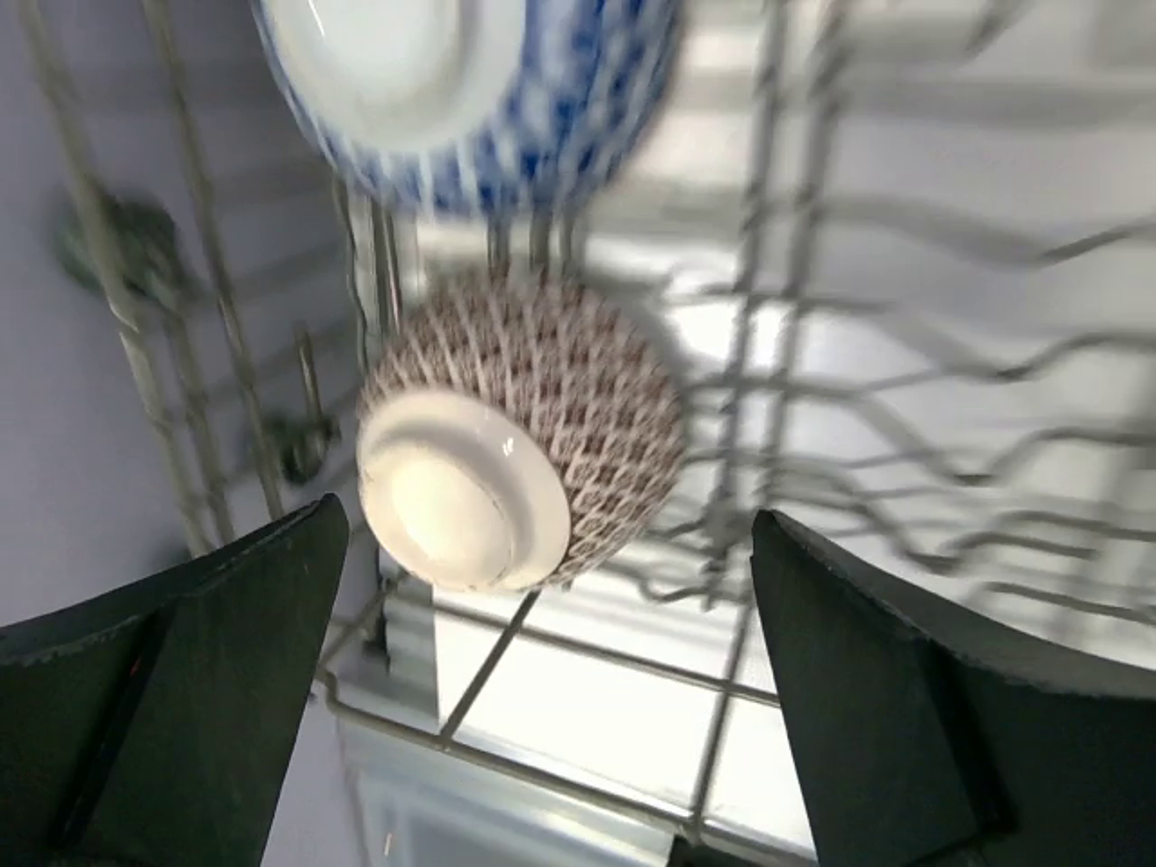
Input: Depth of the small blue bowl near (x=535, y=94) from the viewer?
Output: 16.3 cm
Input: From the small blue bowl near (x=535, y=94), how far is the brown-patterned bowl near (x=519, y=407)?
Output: 7.8 cm
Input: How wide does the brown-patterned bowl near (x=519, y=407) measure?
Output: 10.4 cm
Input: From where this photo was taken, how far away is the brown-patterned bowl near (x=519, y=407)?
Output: 19.6 cm
